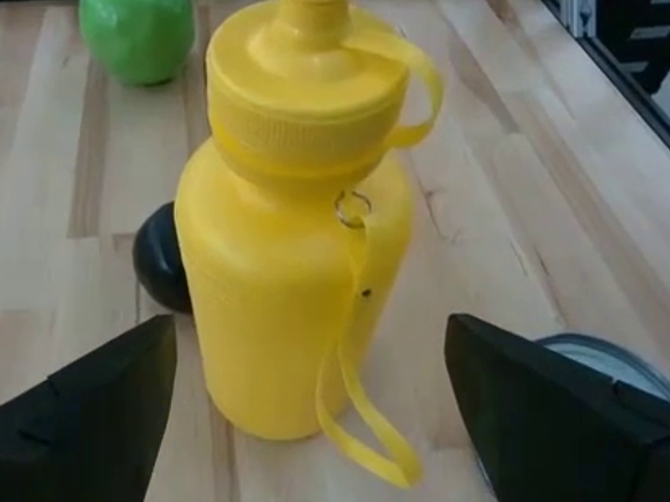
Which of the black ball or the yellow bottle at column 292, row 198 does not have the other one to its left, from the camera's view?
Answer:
The black ball.
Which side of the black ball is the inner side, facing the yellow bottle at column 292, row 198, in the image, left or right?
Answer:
Right.
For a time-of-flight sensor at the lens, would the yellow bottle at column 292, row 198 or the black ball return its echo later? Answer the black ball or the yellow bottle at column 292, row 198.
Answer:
The black ball.
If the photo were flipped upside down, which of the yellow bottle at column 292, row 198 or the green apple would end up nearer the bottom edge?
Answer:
The green apple.
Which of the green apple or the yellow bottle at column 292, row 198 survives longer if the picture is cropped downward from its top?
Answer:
The yellow bottle.
